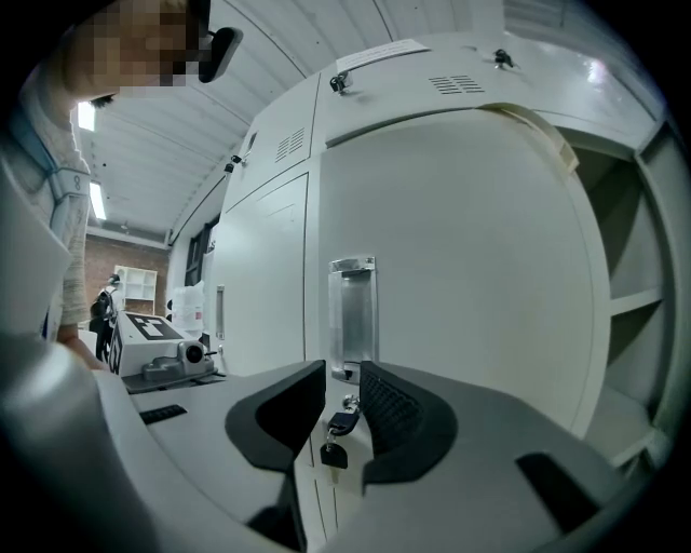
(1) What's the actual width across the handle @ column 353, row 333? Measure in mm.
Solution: The handle @ column 353, row 333: about 42 mm.
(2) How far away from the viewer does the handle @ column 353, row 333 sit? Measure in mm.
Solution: 135 mm, roughly.
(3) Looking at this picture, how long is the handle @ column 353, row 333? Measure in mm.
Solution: Estimated 111 mm.
